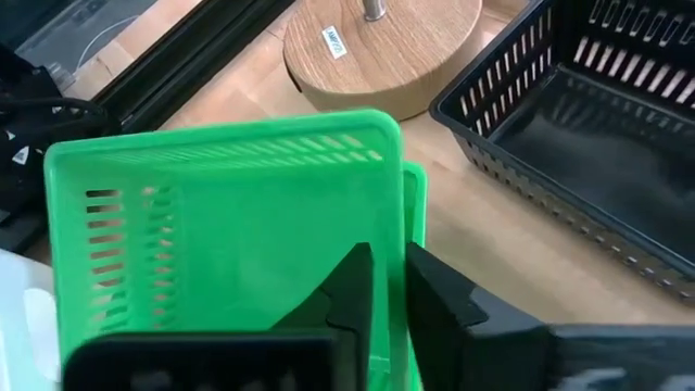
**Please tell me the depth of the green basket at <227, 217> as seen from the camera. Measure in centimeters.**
The depth is 14.6 cm.

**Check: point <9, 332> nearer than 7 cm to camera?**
No.

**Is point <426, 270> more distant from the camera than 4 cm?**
Yes.

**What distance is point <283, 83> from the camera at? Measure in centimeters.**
The camera is 28.6 cm from point <283, 83>.

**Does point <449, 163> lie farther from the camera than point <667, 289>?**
Yes.

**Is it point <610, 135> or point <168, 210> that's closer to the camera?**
The closer one is point <168, 210>.

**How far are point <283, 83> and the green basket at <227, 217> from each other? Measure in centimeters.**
It's about 17.3 cm.

